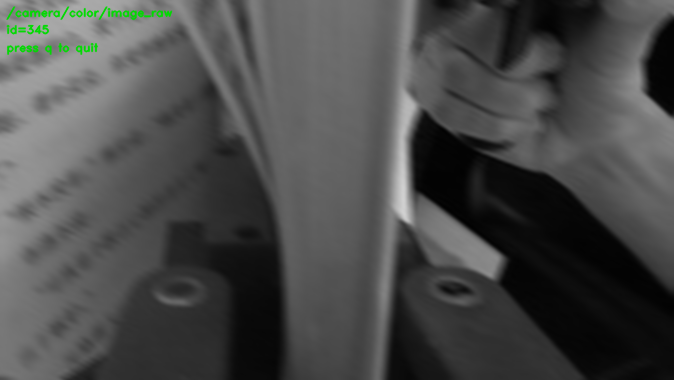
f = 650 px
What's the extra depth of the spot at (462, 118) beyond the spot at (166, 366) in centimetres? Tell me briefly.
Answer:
That's about 20.3 centimetres.
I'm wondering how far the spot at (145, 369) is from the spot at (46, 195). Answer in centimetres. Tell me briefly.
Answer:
Roughly 5.5 centimetres.
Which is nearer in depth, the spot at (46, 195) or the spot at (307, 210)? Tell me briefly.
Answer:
The spot at (307, 210), it seems.
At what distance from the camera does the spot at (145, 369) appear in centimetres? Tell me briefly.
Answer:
I'd say 6.0 centimetres.
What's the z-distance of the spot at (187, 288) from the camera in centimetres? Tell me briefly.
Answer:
Close to 7.4 centimetres.
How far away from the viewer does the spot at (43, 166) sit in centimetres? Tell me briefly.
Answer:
The spot at (43, 166) sits about 10.1 centimetres away.
